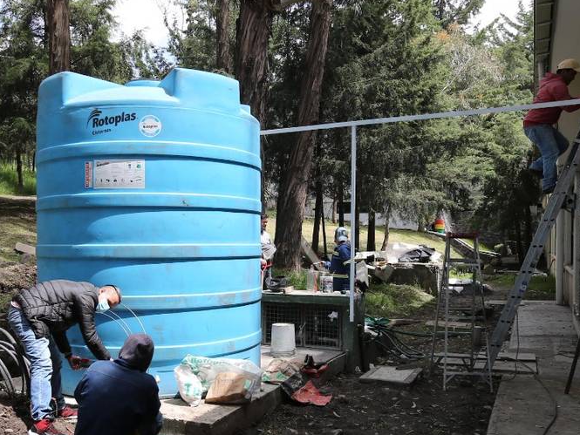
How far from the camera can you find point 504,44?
117 ft

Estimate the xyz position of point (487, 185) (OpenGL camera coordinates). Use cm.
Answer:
(787, 127, -2420)

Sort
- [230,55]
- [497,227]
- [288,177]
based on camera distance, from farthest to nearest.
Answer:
[497,227] → [230,55] → [288,177]

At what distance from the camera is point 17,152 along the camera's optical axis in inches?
1034

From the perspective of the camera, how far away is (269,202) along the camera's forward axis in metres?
29.9

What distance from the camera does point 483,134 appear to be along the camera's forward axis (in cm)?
2248

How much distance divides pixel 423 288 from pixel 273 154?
656 centimetres

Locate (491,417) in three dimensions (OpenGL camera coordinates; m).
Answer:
(1.80, -1.79, -5.36)

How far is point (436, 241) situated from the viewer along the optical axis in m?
35.4

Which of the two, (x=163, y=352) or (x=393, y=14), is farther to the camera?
(x=393, y=14)

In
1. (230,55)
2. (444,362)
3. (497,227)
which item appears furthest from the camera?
(497,227)

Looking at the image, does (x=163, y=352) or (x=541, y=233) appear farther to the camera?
(x=541, y=233)

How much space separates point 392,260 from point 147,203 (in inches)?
579

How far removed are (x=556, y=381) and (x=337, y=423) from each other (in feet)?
9.37

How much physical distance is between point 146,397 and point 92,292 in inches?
50.6

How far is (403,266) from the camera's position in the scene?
679 inches

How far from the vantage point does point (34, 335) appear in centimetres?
461

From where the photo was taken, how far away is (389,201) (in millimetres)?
19372

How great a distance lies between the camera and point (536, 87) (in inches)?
488

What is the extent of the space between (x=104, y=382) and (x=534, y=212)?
25.1 m

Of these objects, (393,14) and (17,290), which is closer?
(17,290)

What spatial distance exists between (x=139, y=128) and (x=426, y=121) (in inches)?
618

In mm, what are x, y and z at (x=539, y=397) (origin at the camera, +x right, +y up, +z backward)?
(2536, -1837, -6133)
